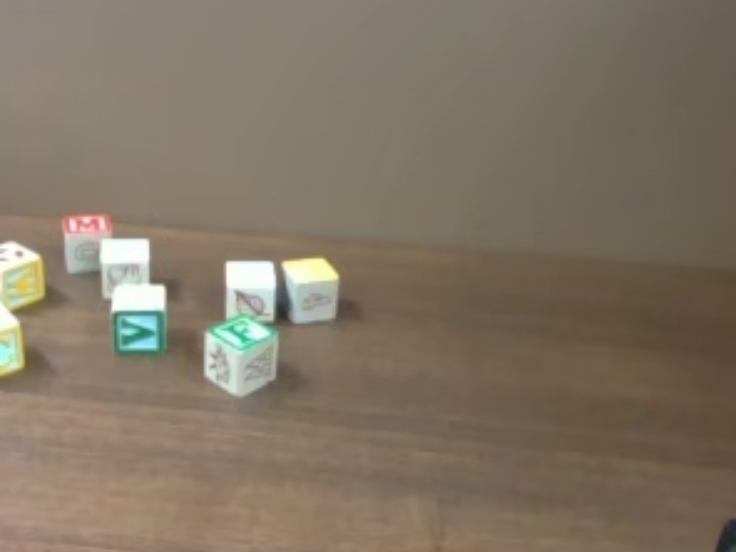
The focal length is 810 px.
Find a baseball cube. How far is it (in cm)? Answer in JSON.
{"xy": [11, 264], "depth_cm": 49.4}
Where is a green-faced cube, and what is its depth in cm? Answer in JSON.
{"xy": [138, 299], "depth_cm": 47.0}
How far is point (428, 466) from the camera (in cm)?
39.9
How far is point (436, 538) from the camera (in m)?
0.355
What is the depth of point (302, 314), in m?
0.514
